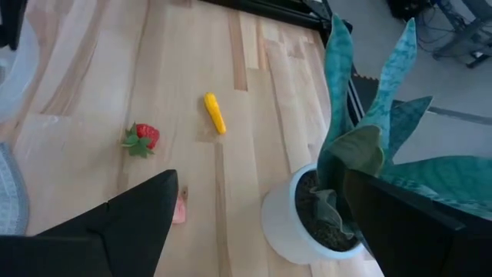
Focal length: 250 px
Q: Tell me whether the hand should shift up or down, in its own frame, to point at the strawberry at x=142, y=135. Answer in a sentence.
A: Shift down.
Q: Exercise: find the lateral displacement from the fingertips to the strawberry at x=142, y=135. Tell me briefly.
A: Around 121 millimetres left.
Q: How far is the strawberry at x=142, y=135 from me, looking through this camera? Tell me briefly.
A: Depth: 271 millimetres.
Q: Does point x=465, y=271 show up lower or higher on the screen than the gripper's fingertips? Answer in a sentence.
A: In the image, point x=465, y=271 appears lower than the gripper's fingertips.
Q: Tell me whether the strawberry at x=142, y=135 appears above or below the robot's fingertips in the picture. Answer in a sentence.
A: In the picture, the strawberry at x=142, y=135 is above the robot's fingertips.
